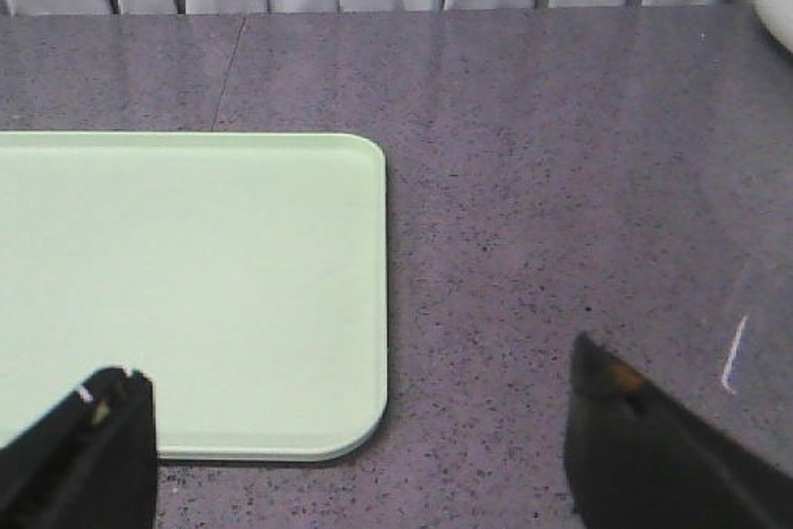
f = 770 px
How much lateral travel brings the tool tip in line with the tray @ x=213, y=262 in centimeters? Return JSON. Count right as positive.
=> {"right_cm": -8.0}
Teleop check — nudging the hand 20 centimetres forward, would it still be short of the tray? Return JSON.
=> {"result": true}
